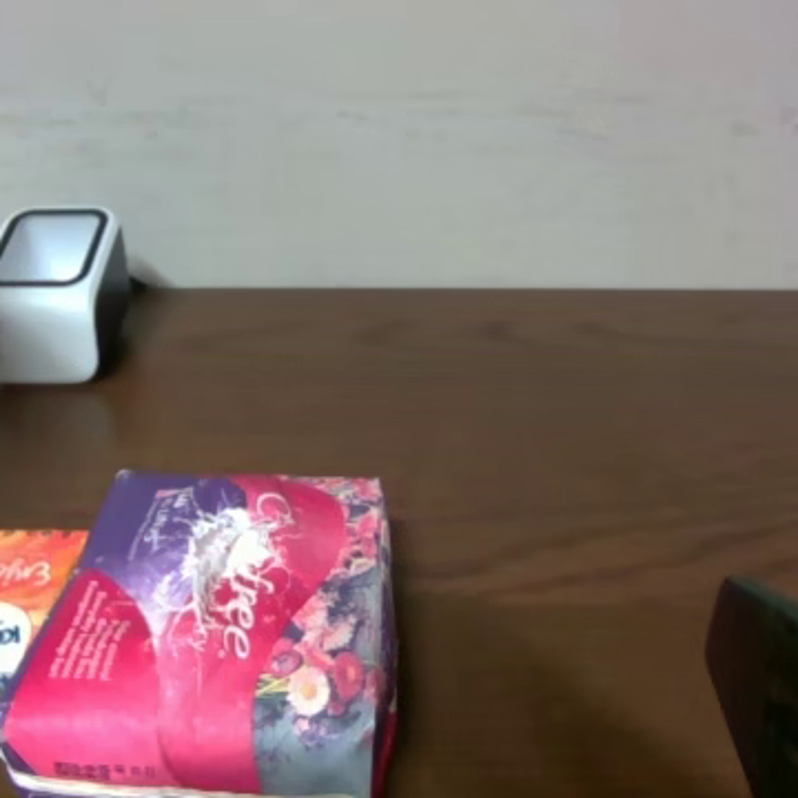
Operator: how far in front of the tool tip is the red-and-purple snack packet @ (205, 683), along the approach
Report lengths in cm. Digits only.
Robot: 9.0
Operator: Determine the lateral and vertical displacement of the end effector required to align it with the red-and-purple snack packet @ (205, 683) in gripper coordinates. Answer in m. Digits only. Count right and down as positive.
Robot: [-0.038, 0.099]
